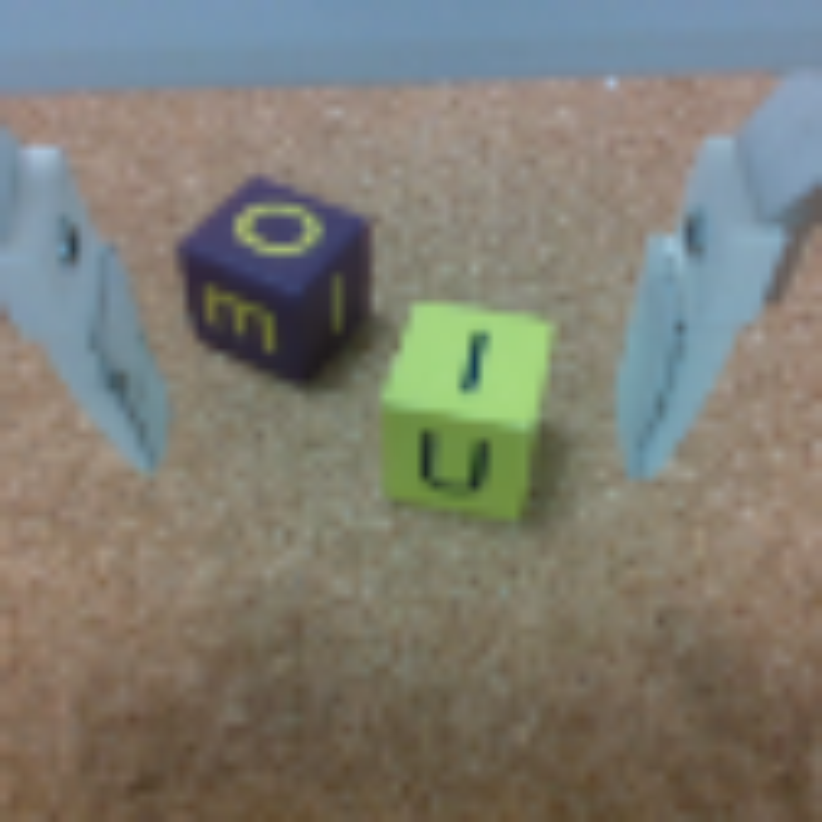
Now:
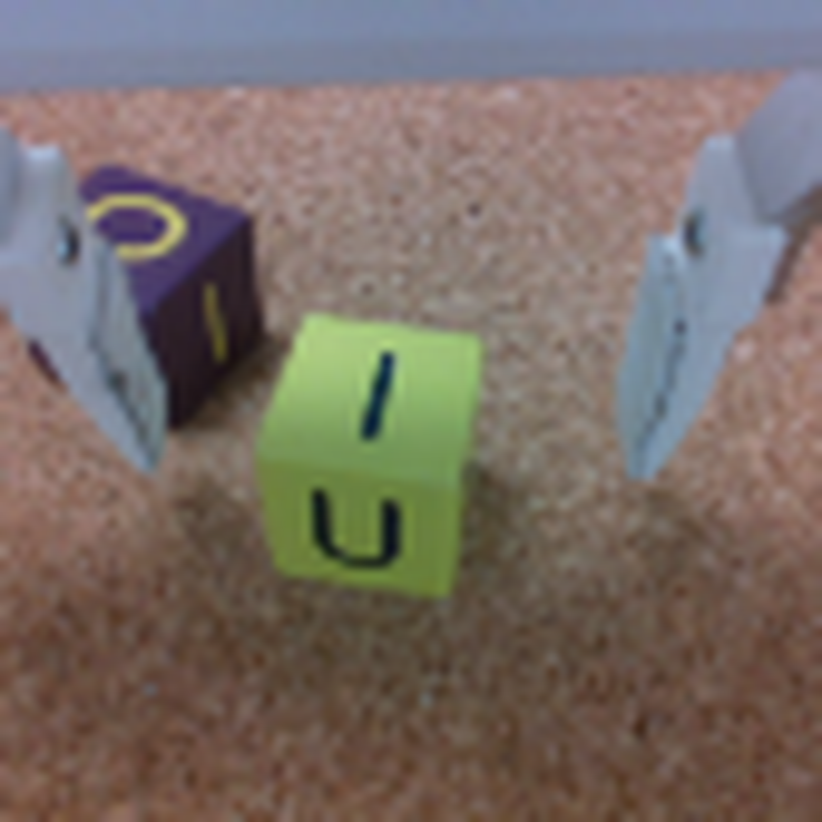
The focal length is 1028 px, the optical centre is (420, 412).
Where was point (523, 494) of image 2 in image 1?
[575, 445]
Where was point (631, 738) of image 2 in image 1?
[654, 625]
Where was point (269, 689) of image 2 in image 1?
[384, 580]
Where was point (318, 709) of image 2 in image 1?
[421, 595]
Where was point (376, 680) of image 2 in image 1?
[465, 575]
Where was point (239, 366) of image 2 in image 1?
[350, 340]
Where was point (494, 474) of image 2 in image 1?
[553, 429]
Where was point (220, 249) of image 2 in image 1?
[346, 247]
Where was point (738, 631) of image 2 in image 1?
[741, 551]
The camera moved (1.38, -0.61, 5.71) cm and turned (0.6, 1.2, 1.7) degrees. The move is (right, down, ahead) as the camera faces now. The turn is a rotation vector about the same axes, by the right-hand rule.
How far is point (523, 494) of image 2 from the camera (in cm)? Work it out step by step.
Match in image 1: (575, 445)
Lens distortion: small
Without the rotation = (575, 445) rotated by (-0.6, -1.2, -1.7) degrees = (554, 451)
Parallax in y = 451 − 494 = -43 px
Pixels from centre = 451 − 412 = 39 px
Depth = (focal length × move down − pixels from centre × move ahead) ÷ parallax = (1028 × (-0.61) − 39 × 5.71) ÷ (-43) = (-627.08 − 222.69) ÷ (-43) = -849.77 ÷ (-43) = 19.8 cm
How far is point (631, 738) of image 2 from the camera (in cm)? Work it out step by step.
Match in image 1: (654, 625)
Lens distortion: small
Without the rotation = (654, 625) rotated by (-0.6, -1.2, -1.7) degrees = (638, 629)
Parallax in y = 629 − 738 = -109 px
Pixels from centre = 629 − 412 = 217 px
Depth = (focal length × move down − pixels from centre × move ahead) ÷ parallax = (1028 × (-0.61) − 217 × 5.71) ÷ (-109) = (-627.08 − 1239.07) ÷ (-109) = -1866.15 ÷ (-109) = 17.1 cm
